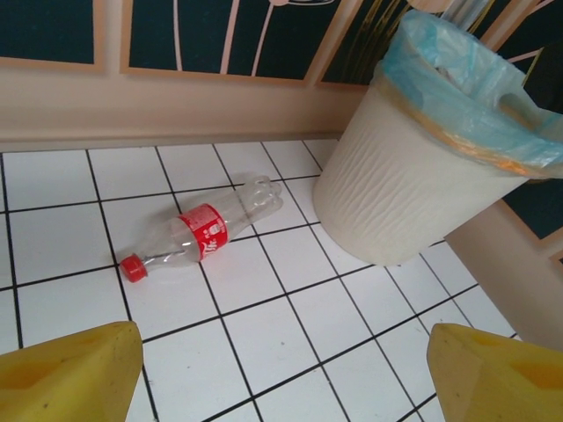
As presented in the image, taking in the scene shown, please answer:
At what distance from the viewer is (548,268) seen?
61.5 centimetres

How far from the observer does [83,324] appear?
0.368m

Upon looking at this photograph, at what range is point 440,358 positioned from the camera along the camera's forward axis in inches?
3.45

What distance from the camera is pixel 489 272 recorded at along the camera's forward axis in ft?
2.286

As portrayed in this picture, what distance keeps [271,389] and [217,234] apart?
0.195m

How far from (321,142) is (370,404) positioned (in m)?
0.500

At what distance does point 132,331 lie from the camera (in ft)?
0.294

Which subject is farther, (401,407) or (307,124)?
(307,124)

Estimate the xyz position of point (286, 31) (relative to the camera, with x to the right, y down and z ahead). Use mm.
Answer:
(10, -287, 545)

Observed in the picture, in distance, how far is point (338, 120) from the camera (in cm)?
79.8

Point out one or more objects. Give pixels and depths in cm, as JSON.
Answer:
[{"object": "cream bin", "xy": [413, 176], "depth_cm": 43.2}]

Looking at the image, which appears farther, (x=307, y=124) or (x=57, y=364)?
(x=307, y=124)

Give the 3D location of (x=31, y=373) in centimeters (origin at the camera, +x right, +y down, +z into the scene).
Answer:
(-5.1, 3.3, 7.1)

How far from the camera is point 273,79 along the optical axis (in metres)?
0.614

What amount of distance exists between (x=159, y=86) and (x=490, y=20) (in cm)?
60.4

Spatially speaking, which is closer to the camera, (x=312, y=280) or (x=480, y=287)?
(x=312, y=280)

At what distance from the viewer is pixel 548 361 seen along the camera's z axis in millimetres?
70

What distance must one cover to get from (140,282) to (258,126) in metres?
0.396
